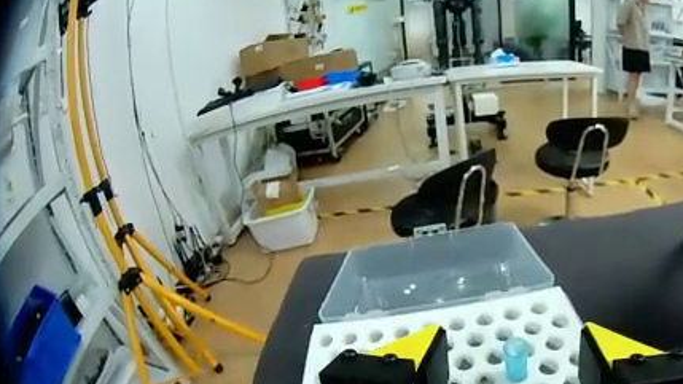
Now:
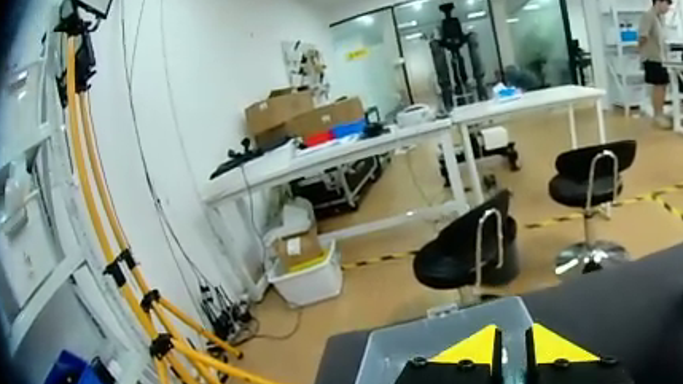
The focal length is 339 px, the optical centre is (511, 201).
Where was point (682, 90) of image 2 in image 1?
[678, 84]
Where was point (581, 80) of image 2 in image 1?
[579, 61]
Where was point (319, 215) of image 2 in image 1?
[301, 163]
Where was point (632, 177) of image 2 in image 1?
[619, 159]
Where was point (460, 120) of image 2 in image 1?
[455, 79]
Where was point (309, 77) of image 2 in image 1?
[308, 25]
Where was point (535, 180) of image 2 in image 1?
[521, 150]
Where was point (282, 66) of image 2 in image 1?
[282, 11]
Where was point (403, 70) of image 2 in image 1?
[402, 29]
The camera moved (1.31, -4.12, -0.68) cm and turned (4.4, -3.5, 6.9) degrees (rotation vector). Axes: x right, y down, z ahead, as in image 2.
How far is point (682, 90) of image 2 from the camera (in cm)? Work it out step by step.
Match in image 1: (678, 84)
Lens distortion: too large to triangulate
Estimated depth ≈ 413.3 cm
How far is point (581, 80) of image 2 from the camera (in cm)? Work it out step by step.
Match in image 1: (579, 61)
Lens distortion: too large to triangulate
Estimated depth ≈ 562.3 cm
